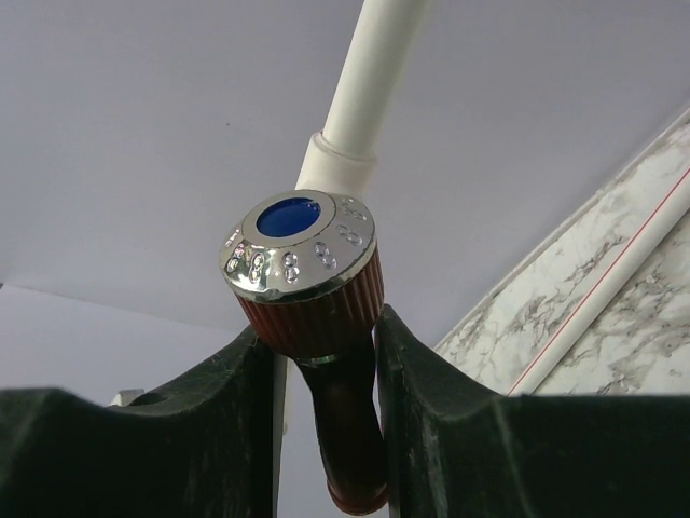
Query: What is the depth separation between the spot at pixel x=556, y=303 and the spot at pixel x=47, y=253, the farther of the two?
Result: 16.1 centimeters
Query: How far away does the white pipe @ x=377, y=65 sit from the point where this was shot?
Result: 14.3 centimeters
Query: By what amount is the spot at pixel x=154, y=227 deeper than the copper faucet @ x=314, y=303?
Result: 58.5 centimeters
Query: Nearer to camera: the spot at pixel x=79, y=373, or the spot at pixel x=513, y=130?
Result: The spot at pixel x=513, y=130
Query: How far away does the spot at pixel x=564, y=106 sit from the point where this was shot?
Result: 48.5 centimeters
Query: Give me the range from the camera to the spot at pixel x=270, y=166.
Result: 57.5 centimeters
